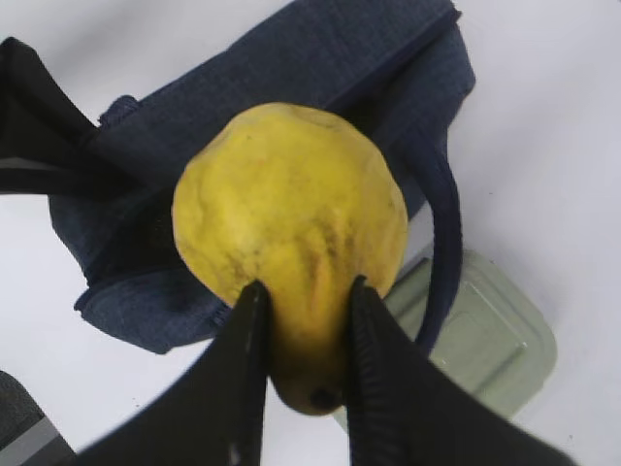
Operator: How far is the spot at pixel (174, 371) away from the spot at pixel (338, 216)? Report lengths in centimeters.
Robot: 31.0
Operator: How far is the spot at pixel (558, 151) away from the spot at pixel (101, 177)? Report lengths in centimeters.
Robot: 34.2
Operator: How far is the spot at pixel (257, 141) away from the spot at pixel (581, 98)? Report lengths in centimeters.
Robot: 37.5
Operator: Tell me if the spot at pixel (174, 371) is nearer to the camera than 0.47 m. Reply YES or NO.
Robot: YES
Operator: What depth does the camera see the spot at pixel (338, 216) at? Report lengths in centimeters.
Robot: 11.1
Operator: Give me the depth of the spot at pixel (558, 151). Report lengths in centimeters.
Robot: 38.9
